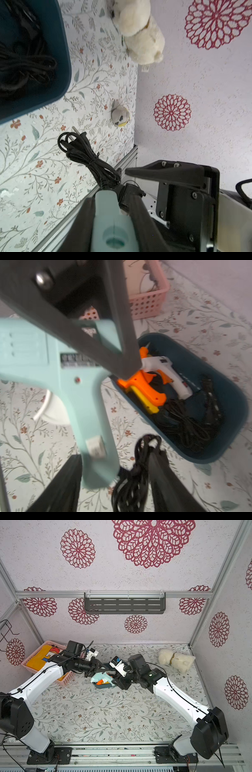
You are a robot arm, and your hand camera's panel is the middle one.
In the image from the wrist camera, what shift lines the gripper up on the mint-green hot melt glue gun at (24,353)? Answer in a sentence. To point right at the mint-green hot melt glue gun at (24,353), I need to shift 2.1 inches to the left and 2.6 inches up.
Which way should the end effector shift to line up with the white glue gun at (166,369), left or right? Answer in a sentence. To reach the white glue gun at (166,369), the hand has to go right.
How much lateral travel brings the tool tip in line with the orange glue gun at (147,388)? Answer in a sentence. The sideways correction needed to align the end effector with the orange glue gun at (147,388) is 2.5 inches to the right.
